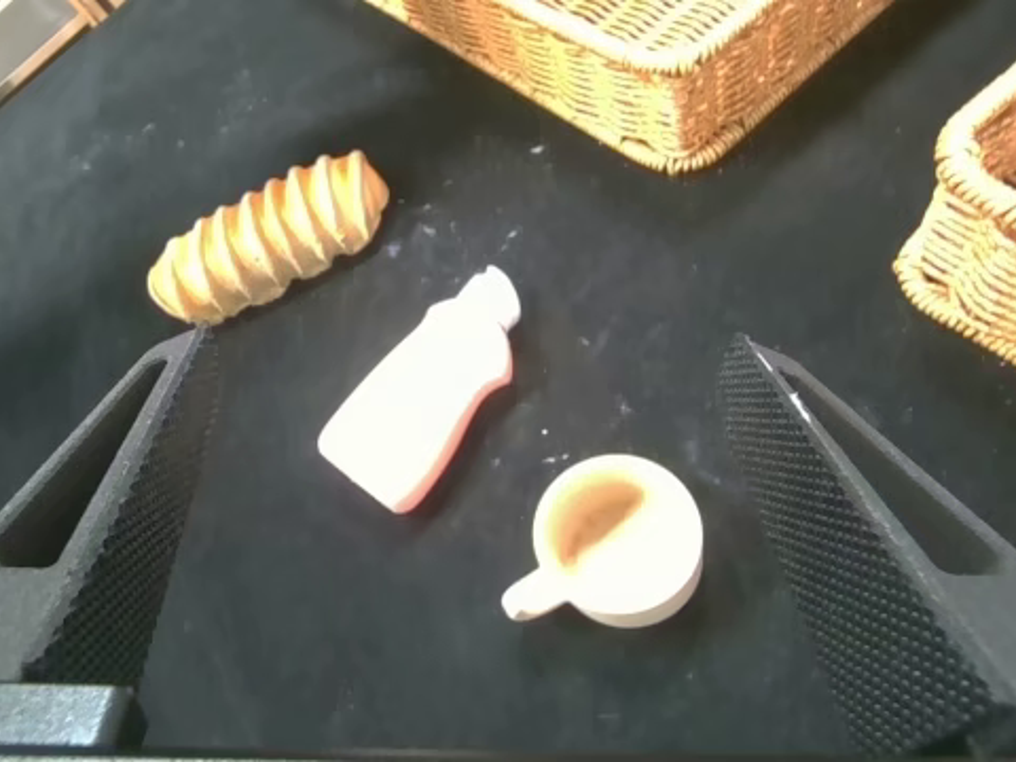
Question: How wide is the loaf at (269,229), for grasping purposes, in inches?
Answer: 2.2 inches

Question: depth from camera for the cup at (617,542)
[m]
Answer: 0.267 metres

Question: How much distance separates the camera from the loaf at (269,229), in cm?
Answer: 37.2 centimetres

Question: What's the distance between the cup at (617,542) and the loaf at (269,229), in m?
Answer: 0.239 metres

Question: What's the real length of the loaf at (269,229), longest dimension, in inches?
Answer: 5.7 inches

